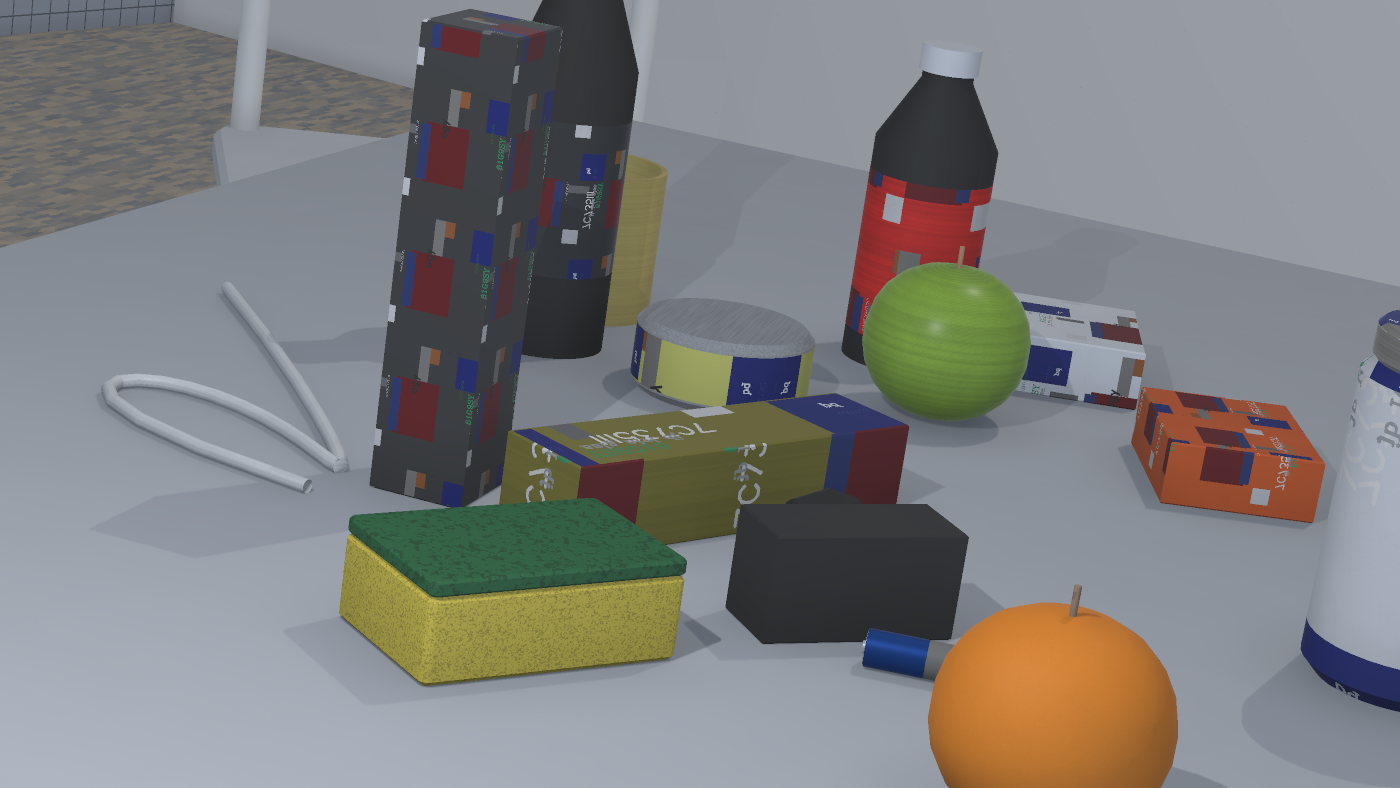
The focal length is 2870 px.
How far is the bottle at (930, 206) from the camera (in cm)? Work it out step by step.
Physical span ≈ 6.2 cm
Edges: (865, 196), (987, 216)
Span in the image = √((987 − 865)² + (216 − 196)²) = 124 px
Distance from the camera = focal length × physical span ÷ span in the image = 2870 × 6.2 ÷ 124 = 143.5 cm
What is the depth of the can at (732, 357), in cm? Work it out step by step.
Physical span ≈ 8.4 cm
Edges: (634, 345), (811, 368)
Span in the image = √((811 − 634)² + (368 − 345)²) = 178 px
Distance from the camera = focal length × physical span ÷ span in the image = 2870 × 8.4 ÷ 178 = 135.4 cm
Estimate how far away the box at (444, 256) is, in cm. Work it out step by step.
Physical span ≈ 5.7 cm
Edges: (396, 250), (531, 267)
Span in the image = √((531 − 396)² + (267 − 250)²) = 136 px
Distance from the camera = focal length × physical span ÷ span in the image = 2870 × 5.7 ÷ 136 = 120.3 cm
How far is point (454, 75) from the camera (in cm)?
111.1
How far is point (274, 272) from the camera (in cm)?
146.1
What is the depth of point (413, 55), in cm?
547.5
